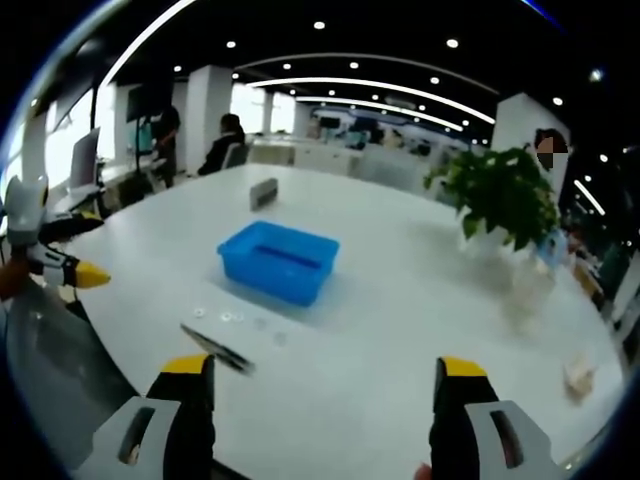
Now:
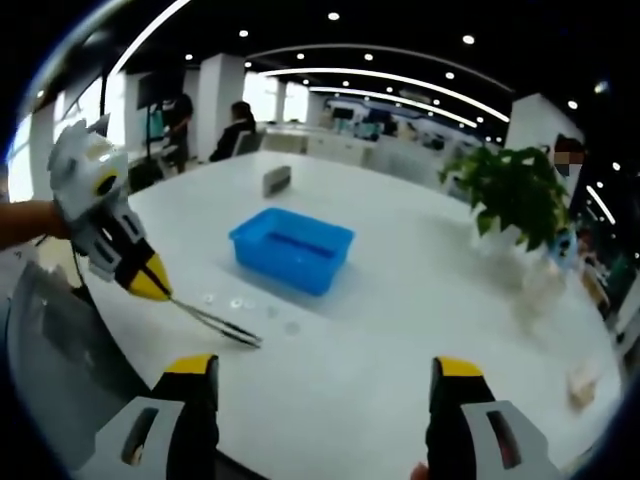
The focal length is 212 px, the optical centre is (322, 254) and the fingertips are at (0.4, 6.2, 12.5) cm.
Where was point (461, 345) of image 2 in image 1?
[453, 346]
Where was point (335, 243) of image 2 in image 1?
[322, 254]
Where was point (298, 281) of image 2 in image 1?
[286, 293]
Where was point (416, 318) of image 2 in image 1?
[405, 324]
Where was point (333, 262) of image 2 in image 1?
[320, 273]
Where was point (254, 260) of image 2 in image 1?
[242, 274]
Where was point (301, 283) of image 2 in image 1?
[289, 294]
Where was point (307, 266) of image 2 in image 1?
[294, 278]
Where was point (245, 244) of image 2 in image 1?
[233, 258]
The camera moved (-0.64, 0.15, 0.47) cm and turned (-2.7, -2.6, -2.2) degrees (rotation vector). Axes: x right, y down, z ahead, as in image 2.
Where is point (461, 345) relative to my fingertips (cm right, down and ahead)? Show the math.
Same point in image 1: (453, 346)
Lens distortion: too large to triangulate
Depth ≈ 24.3 cm
Right of the camera ≈ 20.4 cm
Down from the camera ≈ 13.4 cm
From the fingertips = (right, down, depth) - fingertips = (20.4, 13.4, 24.3) - (0.4, 6.2, 12.5) = (20.0, 7.2, 11.8) cm
Would closing now pinch that exact spot? no
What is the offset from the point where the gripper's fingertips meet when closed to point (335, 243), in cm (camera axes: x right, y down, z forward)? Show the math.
Same point in image 1: (322, 254)
Lens distortion: small
Without the rotation = (322, 254) rotated by (2.7, 2.6, 2.2) degrees = (332, 244)
Shift in x = 332 - 335 = -3 px, too small to triangulate
Depth ≈ 37.0 cm
Right of the camera = (x - centre x) · depth / focal length = (335 - 322) · 37.0 / 212 = 2.3 cm
Down from the camera = (y - centre y) · depth / focal length = (243 - 254) · 37.0 / 212 = -1.9 cm
From the fingertips = (right, down, depth) - fingertips = (2.3, -1.9, 37.0) - (0.4, 6.2, 12.5) = (1.9, -8.1, 24.5) cm
Would closing now pinch that exact spot? no
